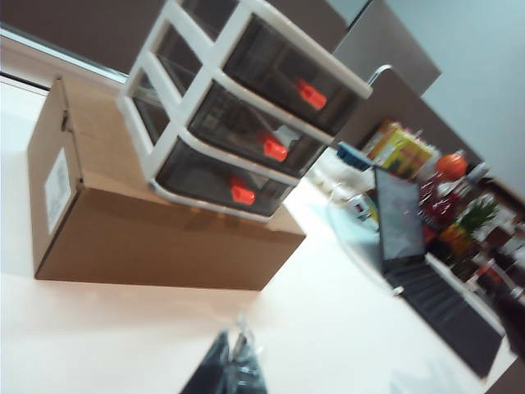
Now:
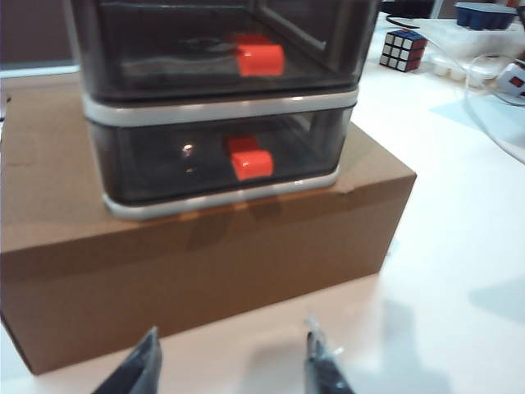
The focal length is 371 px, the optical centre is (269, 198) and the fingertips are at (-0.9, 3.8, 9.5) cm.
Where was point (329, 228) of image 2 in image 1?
[252, 248]
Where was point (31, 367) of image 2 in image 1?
[39, 271]
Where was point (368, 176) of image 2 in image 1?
[284, 227]
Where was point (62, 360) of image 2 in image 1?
[62, 274]
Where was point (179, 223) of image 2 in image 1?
[189, 212]
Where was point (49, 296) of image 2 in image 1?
[97, 225]
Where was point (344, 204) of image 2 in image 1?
[268, 237]
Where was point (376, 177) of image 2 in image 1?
[288, 229]
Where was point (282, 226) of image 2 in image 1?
[232, 236]
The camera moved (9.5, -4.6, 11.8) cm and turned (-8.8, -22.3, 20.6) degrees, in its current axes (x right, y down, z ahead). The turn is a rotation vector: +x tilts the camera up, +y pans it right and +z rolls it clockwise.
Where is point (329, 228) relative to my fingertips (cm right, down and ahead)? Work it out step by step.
In image 1: (252, 248)
Lens distortion: small
Without the rotation = (252, 248) rotated by (8.8, 22.3, -20.6) degrees = (408, 168)
Parallax in x = 408 − 329 = 79 px
Pixels from centre = 408 − 269 = 139 px
Depth = (focal length × move right − pixels from centre × move ahead) / parallax = (371 × 9.5 − 139 × 11.8) / 79 = (3524.5 − 1640.2) / 79 = 1884.3 / 79 = 23.9 cm
Right of the camera = (x − centre x) × depth / focal length = (329 − 269) × 23.9 / 371 = 3.9 cm
Down from the camera = (y − centre y) × depth / focal length = (228 − 198) × 23.9 / 371 = 1.9 cm
Offset = (right, down, depth) − fingertips = (3.9, 1.9, 23.9) − (-0.9, 3.8, 9.5) = (4.8, -1.9, 14.4) cm
Would closing now pinch that exact spot? no
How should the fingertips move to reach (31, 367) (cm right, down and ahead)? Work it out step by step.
In image 1: (39, 271)
Lens distortion: small
Without the rotation = (39, 271) rotated by (8.8, 22.3, -20.6) degrees = (231, 249)
Parallax in x = 231 − 31 = 200 px
Pixels from centre = 231 − 269 = -38 px
Depth = (focal length × move right − pixels from centre × move ahead) / parallax = (371 × 9.5 − (-38) × 11.8) / 200 = (3524.5 − (-448.4)) / 200 = 3972.9 / 200 = 19.9 cm
Right of the camera = (x − centre x) × depth / focal length = (31 − 269) × 19.9 / 371 = -12.8 cm
Down from the camera = (y − centre y) × depth / focal length = (367 − 198) × 19.9 / 371 = 9.1 cm
Offset = (right, down, depth) − fingertips = (-12.8, 9.1, 19.9) − (-0.9, 3.8, 9.5) = (-11.9, 5.3, 10.4) cm
Would closing now pinch that exact spot? no
